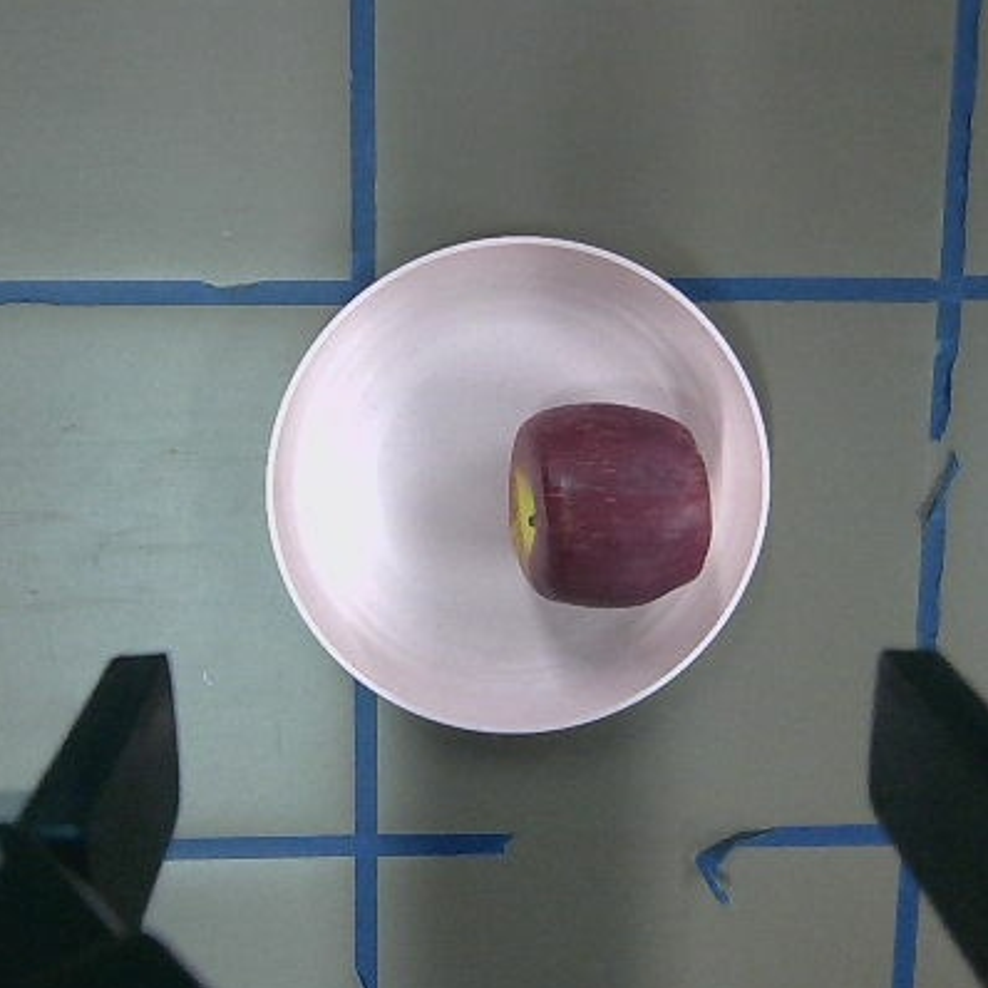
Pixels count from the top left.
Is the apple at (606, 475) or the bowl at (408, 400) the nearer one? The apple, it seems.
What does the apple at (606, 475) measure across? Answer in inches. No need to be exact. I'd estimate 3 in.
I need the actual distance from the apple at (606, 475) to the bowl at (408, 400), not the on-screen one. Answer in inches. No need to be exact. Around 4 in.
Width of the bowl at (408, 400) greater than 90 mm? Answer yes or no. Yes
